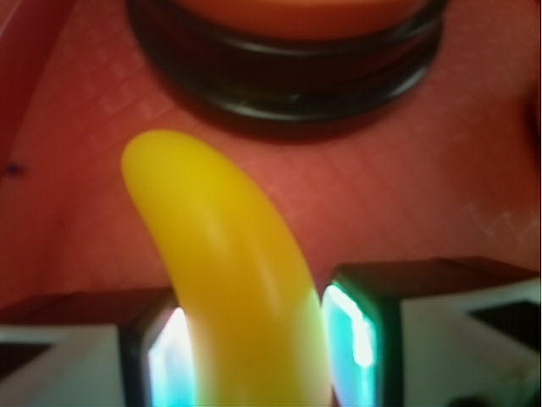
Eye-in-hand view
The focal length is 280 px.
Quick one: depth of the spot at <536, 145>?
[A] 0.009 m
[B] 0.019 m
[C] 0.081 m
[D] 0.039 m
[C]
